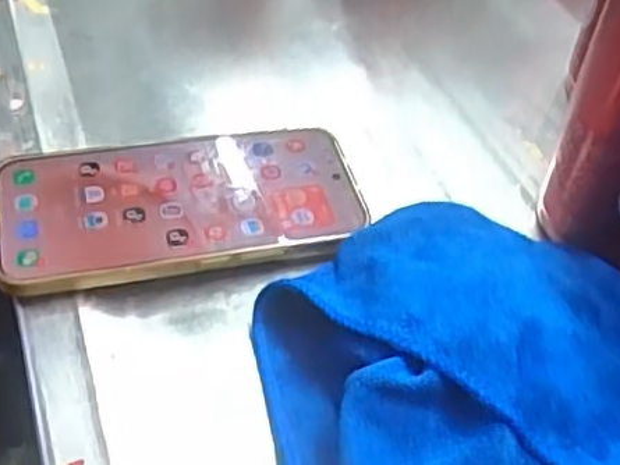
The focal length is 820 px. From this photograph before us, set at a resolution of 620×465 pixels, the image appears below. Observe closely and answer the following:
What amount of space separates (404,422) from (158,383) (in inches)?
4.24

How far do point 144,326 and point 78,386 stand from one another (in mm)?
38

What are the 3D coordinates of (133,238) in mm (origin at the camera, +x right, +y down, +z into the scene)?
(-74, 3, 339)

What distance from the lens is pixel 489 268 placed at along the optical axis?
0.303 m

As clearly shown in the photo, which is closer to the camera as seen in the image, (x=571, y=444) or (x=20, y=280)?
(x=571, y=444)

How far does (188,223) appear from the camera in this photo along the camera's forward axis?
1.141 ft

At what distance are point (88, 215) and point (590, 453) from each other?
0.216 metres

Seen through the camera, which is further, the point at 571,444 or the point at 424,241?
the point at 424,241

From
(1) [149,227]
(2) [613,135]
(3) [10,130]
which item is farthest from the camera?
(3) [10,130]

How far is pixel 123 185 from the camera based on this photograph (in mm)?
358

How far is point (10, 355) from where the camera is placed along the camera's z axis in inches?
44.90

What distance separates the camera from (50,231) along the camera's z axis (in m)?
0.335

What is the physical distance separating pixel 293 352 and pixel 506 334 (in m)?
0.080

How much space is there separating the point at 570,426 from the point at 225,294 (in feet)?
0.467

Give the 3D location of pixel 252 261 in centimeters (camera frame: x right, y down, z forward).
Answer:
(-2.4, 1.2, 34.3)

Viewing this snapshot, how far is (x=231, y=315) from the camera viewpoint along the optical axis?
0.338 metres

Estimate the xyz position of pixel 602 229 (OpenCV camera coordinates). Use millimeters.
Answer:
(120, -1, 340)

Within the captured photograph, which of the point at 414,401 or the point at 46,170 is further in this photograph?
the point at 46,170

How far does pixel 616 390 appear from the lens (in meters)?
0.306

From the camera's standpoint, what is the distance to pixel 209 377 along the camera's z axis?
13.17 inches

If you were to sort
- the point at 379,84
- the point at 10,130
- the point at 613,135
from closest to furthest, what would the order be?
the point at 613,135 → the point at 10,130 → the point at 379,84

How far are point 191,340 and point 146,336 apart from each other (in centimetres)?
1.8

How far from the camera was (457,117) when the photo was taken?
423mm
